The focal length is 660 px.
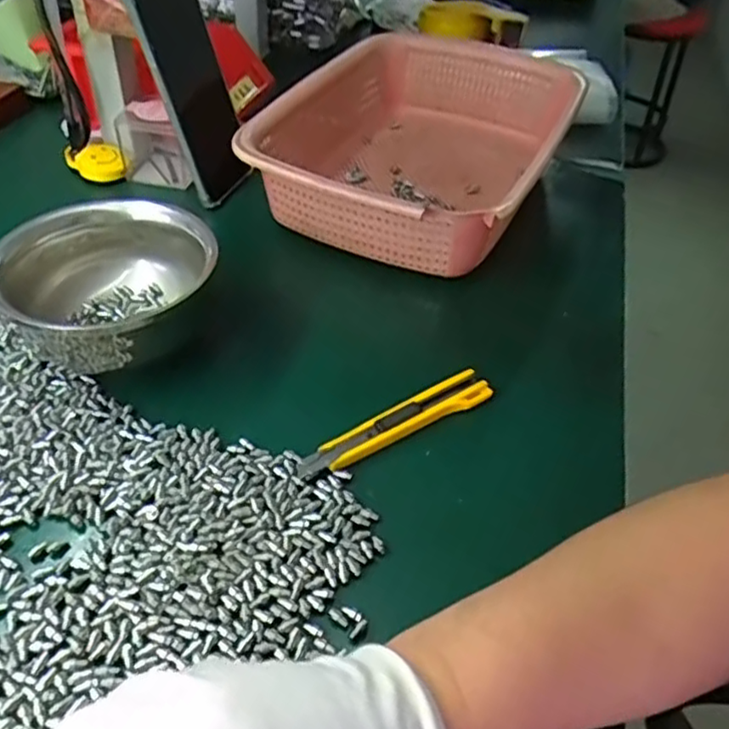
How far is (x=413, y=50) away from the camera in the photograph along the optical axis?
0.640 metres

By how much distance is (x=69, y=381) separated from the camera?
1.295 feet

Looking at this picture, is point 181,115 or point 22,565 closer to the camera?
point 22,565

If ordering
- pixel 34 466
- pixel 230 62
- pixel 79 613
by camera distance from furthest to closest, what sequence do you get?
pixel 230 62 → pixel 34 466 → pixel 79 613

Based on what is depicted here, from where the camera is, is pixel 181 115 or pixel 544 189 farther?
pixel 544 189

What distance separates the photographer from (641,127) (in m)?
2.442

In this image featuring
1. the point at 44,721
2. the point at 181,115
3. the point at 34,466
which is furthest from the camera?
the point at 181,115

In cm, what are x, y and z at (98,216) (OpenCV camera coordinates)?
(-16.0, -9.0, 40.1)

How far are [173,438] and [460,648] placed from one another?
206 mm

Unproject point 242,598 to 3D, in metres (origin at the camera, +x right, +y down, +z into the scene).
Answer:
(-0.056, 0.107, 0.303)

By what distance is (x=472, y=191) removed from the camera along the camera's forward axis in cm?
57.8

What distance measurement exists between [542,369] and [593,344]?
42 mm

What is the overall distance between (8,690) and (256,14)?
730 millimetres

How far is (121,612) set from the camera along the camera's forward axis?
0.967ft

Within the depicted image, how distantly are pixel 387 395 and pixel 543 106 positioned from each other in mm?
313

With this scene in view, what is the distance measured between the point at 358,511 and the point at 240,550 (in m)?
0.062

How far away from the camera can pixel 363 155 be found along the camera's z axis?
61.3cm

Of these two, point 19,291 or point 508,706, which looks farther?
point 19,291

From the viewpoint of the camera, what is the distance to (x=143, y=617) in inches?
11.55

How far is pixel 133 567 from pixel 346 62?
468 mm

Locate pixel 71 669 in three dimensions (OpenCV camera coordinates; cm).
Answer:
(-12.2, 12.7, 27.7)

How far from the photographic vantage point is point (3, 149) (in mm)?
595

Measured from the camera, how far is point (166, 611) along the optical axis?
296mm
